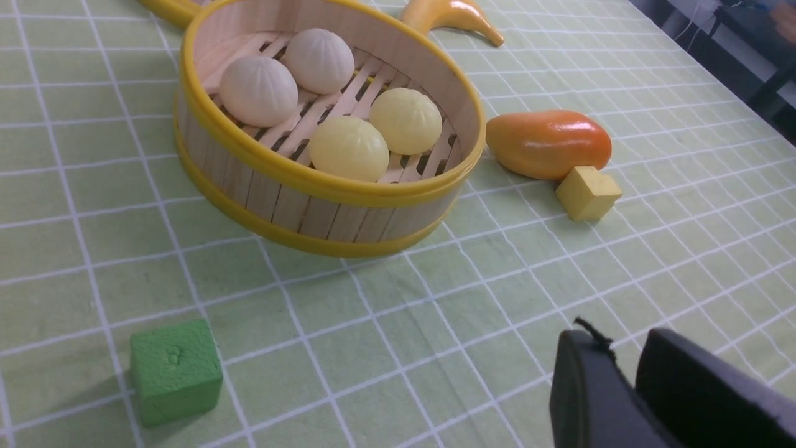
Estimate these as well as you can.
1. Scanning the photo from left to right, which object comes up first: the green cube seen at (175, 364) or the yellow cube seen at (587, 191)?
the green cube
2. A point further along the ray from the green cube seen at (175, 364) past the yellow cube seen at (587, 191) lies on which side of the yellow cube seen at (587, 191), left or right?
right
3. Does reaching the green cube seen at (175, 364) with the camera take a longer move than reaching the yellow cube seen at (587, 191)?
no
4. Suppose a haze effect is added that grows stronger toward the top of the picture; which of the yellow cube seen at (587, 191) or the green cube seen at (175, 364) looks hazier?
the yellow cube
